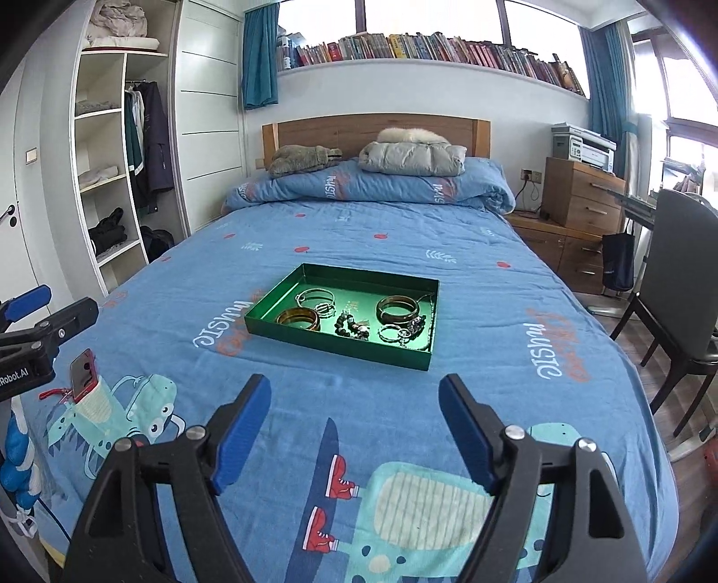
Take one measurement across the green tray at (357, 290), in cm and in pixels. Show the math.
Real size ~ 31.2 cm
Edge pixels: (261, 300), (435, 325)
Size in pixels = sqrt((435 - 261)**2 + (325 - 300)**2) = 176 px
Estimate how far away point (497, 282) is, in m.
0.590
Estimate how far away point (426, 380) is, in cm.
35.2
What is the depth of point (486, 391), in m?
0.325
